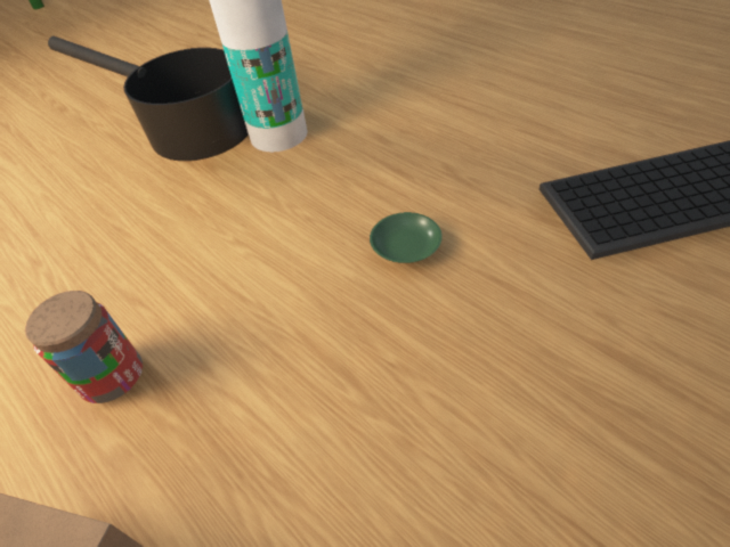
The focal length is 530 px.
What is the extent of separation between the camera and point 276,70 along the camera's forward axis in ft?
2.289

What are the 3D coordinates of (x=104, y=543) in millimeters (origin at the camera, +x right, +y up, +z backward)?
(-170, -176, -343)

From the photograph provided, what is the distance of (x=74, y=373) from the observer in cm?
47.2

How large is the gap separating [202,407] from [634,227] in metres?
0.501

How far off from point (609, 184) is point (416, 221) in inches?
9.46

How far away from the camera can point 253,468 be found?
0.461 metres

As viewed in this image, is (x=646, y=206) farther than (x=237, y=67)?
No

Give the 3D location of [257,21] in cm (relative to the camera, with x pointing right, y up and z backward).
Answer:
(-13.2, 31.0, -64.6)

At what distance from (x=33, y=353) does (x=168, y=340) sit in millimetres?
148

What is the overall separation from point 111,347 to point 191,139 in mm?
380

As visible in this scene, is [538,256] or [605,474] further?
[538,256]

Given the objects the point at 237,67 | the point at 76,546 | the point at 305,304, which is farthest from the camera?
the point at 237,67

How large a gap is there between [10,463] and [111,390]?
0.107m

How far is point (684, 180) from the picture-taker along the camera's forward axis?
634 mm

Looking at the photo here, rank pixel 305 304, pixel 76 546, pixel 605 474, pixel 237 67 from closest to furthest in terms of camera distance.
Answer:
pixel 76 546 < pixel 605 474 < pixel 305 304 < pixel 237 67

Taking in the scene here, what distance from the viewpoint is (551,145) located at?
0.733 meters

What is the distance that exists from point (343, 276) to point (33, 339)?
30.6 centimetres

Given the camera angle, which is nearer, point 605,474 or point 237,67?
point 605,474

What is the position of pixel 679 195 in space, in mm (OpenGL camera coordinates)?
(369, 92, -618)

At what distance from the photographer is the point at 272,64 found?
0.689 metres

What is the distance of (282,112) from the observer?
741 mm

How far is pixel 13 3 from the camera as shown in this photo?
1322 mm

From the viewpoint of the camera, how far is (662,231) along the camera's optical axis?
23.07 inches
